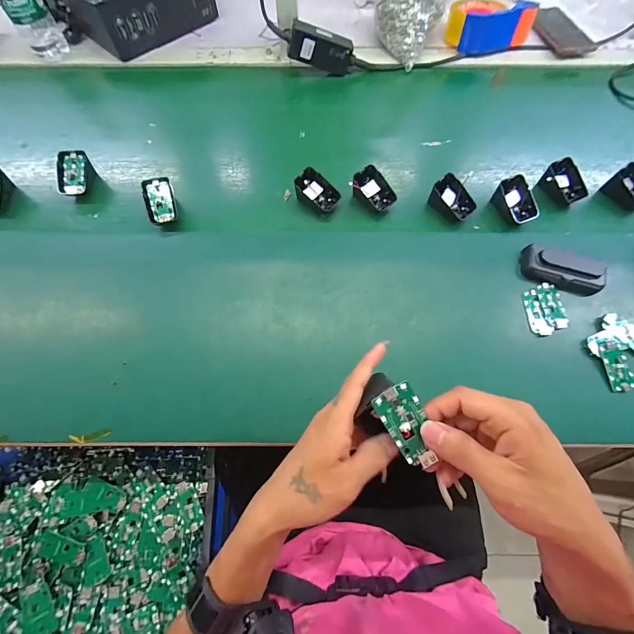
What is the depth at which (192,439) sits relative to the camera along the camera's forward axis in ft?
1.339

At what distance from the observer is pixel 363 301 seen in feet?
1.494

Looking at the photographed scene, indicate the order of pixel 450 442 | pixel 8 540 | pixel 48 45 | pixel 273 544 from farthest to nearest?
pixel 48 45, pixel 8 540, pixel 273 544, pixel 450 442

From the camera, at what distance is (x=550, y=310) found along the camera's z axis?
0.451 m

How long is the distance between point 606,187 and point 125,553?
2.974 ft

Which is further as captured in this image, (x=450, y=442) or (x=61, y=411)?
(x=61, y=411)

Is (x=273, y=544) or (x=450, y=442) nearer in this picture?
(x=450, y=442)

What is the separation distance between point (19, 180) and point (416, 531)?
0.842m

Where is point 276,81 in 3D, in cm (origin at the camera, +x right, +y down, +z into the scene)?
(-8.5, -49.8, 70.1)

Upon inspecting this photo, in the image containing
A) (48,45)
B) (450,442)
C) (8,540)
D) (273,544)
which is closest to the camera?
(450,442)

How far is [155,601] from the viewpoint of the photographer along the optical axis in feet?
1.409

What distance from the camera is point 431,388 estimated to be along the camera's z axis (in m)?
0.429

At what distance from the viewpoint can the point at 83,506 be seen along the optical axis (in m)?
0.467

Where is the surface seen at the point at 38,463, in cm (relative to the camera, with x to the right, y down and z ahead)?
(-41.1, 21.6, 48.1)

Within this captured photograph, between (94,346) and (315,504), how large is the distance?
362 millimetres

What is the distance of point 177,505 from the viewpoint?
46.1 centimetres

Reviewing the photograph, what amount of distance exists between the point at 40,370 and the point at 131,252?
193mm

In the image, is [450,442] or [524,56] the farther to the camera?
[524,56]

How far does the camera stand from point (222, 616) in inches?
9.88

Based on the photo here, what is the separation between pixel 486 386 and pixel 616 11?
1.003 meters

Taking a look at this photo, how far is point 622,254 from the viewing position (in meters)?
0.488

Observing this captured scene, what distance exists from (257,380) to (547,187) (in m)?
0.532

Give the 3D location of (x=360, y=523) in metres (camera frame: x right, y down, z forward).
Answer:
(0.067, 0.316, 0.504)
